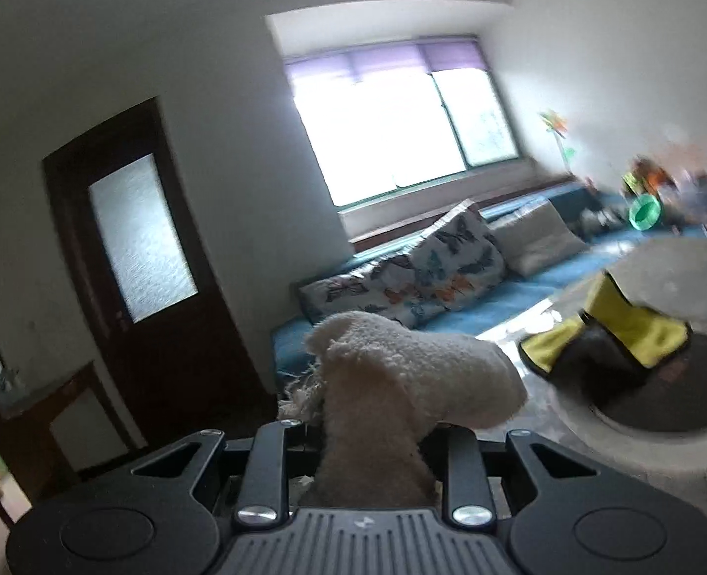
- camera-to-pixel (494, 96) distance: 9 ft.
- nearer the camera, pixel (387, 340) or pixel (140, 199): Pixel (387, 340).
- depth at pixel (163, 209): 6 ft.
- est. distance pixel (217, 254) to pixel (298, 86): 5 ft.
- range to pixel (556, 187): 8 ft.
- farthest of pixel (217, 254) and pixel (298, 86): Pixel (298, 86).
